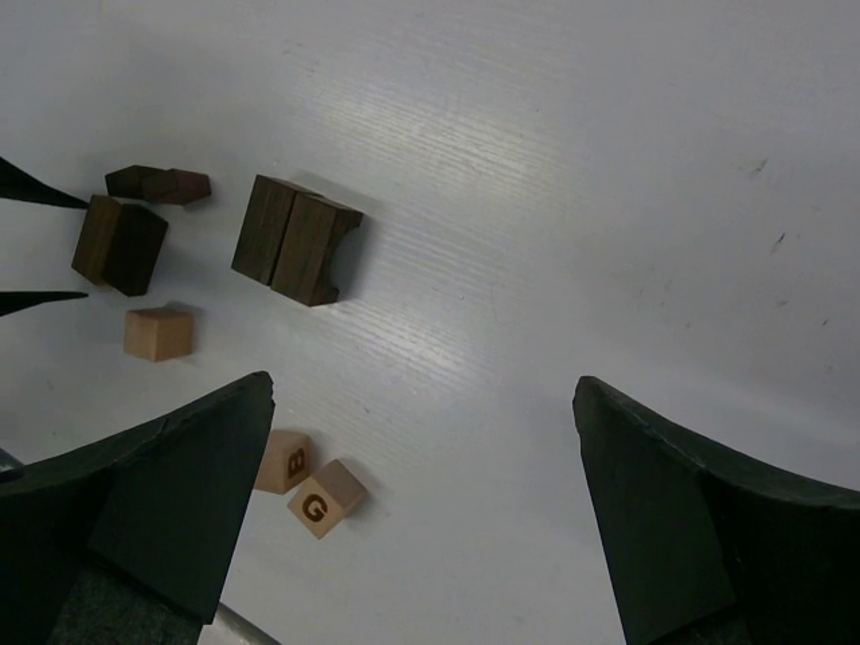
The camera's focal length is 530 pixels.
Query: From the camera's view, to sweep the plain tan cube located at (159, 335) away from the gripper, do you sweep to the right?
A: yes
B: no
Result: B
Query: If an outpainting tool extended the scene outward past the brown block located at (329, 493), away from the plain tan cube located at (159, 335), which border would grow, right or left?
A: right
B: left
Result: A
